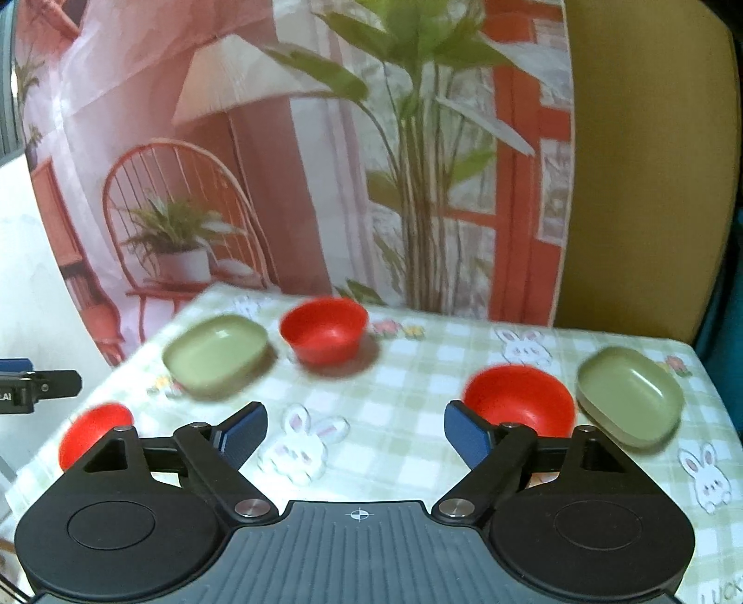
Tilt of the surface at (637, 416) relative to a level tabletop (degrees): 1 degree
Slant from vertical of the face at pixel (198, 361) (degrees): 87 degrees
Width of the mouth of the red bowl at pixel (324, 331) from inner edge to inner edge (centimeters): 10.7 cm
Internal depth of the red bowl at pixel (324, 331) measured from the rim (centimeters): 4.7 cm
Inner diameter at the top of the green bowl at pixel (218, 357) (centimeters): 14.5 cm
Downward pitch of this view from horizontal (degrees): 31 degrees
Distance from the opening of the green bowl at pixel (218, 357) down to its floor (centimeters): 2.4 cm
